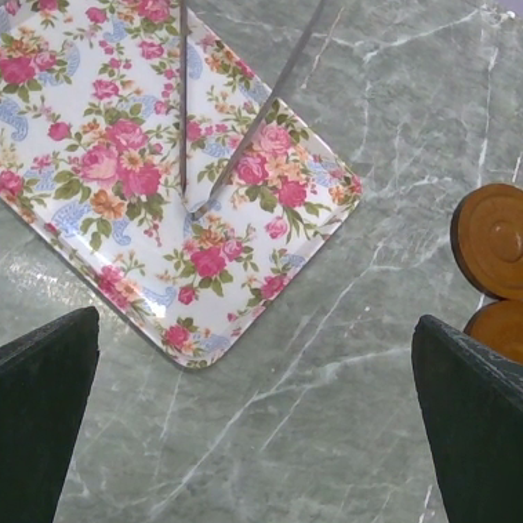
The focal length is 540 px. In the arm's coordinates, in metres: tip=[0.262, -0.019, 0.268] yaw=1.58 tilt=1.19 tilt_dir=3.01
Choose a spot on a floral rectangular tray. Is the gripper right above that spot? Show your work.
Floral rectangular tray: at (51, 94)
Where the gripper would land: (149, 379)
Error right in the picture ≈ -0.089 m
Error up in the picture ≈ 0.207 m
Picture right, in the arm's axes = (cos(yaw), sin(yaw)) = (cos(1.58), sin(1.58)) = (-0.009, 1.000)
Picture up, in the arm's axes = (-sin(yaw), cos(yaw)) = (-1.000, -0.009)
Move = error right × picture right + error up × picture up = -0.089 × (-0.009, 1.000) + 0.207 × (-1.000, -0.009) = (-0.206, -0.091) m
Target = tip + move = (0.262, -0.019) + (-0.206, -0.091) = (0.056, -0.110) m
Distance to move = √((-0.206)² + (-0.091)²) = 0.225 m
Lined up (within 0.02 m)? 0.225 ≥ 0.02, so no
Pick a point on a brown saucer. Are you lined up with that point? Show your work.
Brown saucer: at (515, 329)
Where the gripper would land: (149, 379)
Error right in the picture ≈ 0.310 m
Error up in the picture ≈ 0.051 m
Picture right, in the arm's axes = (cos(yaw), sin(yaw)) = (cos(1.58), sin(1.58)) = (-0.009, 1.000)
Picture up, in the arm's axes = (-sin(yaw), cos(yaw)) = (-1.000, -0.009)
Move = error right × picture right + error up × picture up = 0.310 × (-0.009, 1.000) + 0.051 × (-1.000, -0.009) = (-0.054, 0.310) m
Target = tip + move = (0.262, -0.019) + (-0.054, 0.310) = (0.208, 0.291) m
Distance to move = √((-0.054)² + 0.310²) = 0.315 m
Lined up (within 0.02 m)? 0.315 ≥ 0.02, so no
